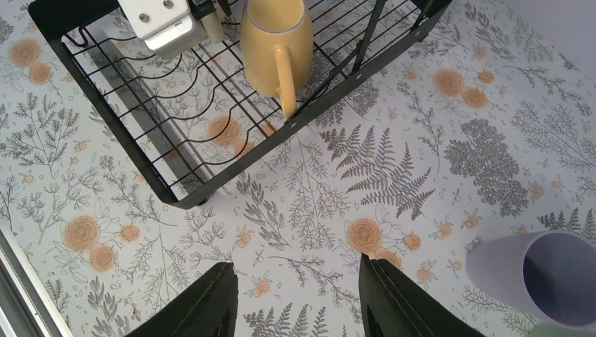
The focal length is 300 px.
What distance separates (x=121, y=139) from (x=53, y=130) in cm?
13.9

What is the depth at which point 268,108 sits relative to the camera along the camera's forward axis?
15.36 inches

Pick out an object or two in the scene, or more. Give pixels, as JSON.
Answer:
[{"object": "dish rack", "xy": [143, 158]}]

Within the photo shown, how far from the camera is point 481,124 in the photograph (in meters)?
0.39

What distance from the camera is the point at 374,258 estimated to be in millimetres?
350

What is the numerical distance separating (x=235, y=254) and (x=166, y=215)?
0.306ft

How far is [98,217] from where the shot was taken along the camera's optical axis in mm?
352

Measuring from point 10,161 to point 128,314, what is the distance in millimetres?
239

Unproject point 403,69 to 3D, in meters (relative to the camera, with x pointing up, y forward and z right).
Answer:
(0.139, 0.409, 0.142)

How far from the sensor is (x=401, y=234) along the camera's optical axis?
0.36 meters

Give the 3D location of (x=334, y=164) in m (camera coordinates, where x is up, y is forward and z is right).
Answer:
(0.008, 0.375, 0.043)

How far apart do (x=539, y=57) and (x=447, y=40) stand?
0.13 metres

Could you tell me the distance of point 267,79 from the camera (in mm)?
326

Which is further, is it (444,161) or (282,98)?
(444,161)

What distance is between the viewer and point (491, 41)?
1.392ft

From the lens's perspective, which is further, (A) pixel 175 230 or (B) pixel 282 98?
(A) pixel 175 230

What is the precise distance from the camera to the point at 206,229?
0.35m

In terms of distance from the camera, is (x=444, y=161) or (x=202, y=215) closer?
(x=202, y=215)
